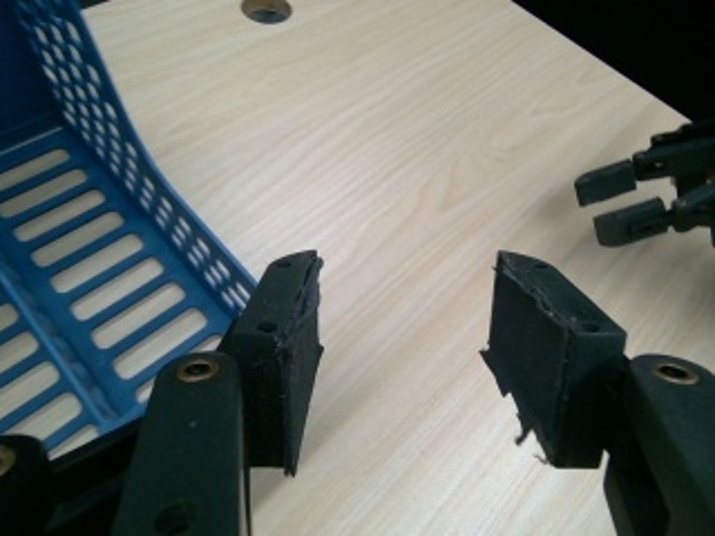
Hey, which is nearer the camera, point (620, 128) or point (16, 139)?
point (16, 139)
What distance is point (112, 152) from the camera at in mm?
299mm
How far apart are point (16, 139) and point (561, 85) in real space, point to point in mm?
486mm
Okay, how far behind point (604, 351) does point (561, 85) sit in mm?
417mm
